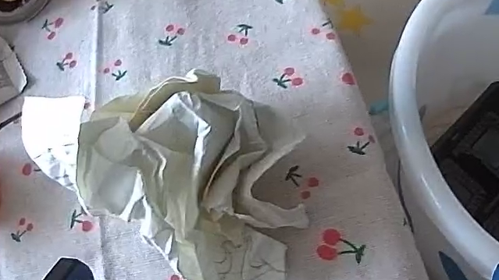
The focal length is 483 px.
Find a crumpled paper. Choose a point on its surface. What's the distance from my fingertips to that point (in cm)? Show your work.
Where the fingertips would meet: at (298, 259), depth ~ 12.9 cm
Crumpled paper: at (198, 179), depth ~ 15.5 cm
Forward = object depth - fingertip depth = 15.5 - 12.9 = 2.6 cm
Right of the fingertips ~ -3.2 cm
Down from the fingertips ~ -1.9 cm
Distance = sqrt(forward**2 + right**2 + down**2) = sqrt(2.6**2 + (-3.2)**2 + (-1.9)**2) = 4.5 cm
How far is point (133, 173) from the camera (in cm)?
14.8
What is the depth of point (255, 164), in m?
0.167
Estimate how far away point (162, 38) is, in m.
0.222
